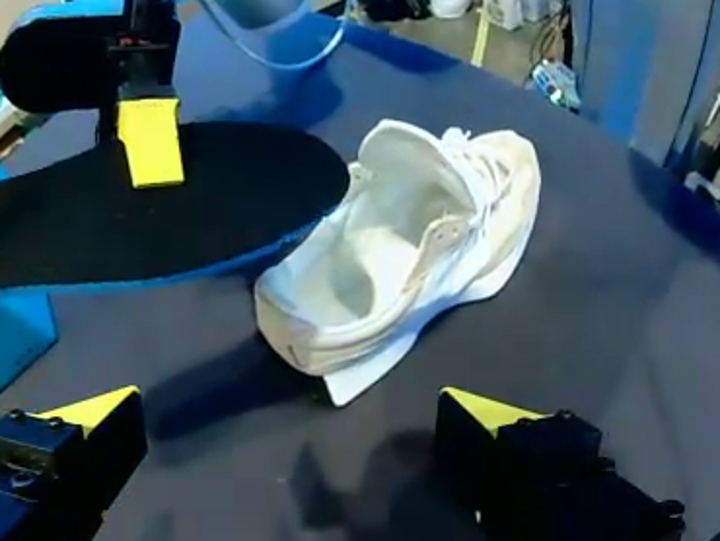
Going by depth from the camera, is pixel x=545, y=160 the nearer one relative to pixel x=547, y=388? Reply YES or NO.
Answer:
NO
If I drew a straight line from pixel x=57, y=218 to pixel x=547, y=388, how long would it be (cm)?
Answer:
33.0 centimetres
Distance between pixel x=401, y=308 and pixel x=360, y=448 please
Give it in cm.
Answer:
11.9 centimetres
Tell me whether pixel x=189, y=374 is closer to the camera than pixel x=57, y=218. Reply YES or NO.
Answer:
NO
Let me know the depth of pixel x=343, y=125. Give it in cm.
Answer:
48.3 centimetres
